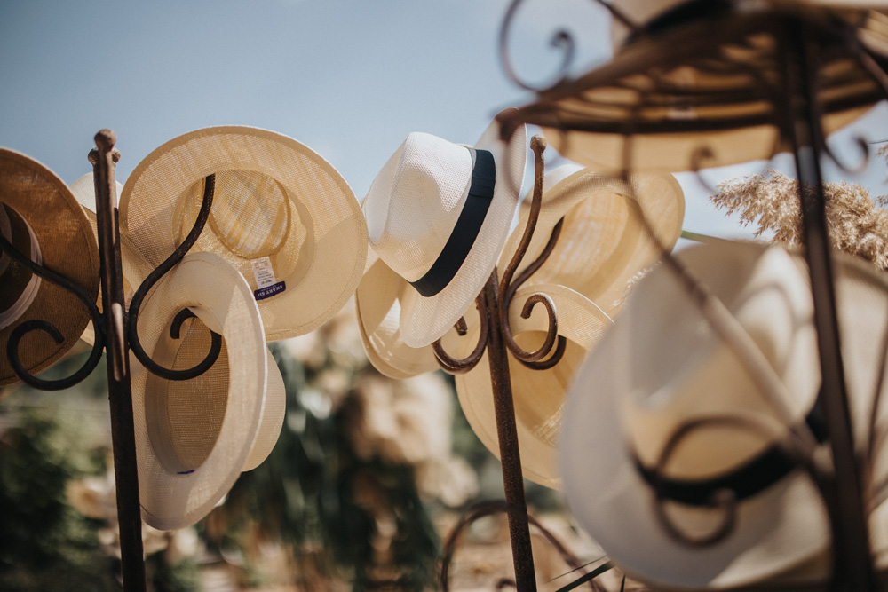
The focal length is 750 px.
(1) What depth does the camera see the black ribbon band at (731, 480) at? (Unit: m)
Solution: 0.566 m.
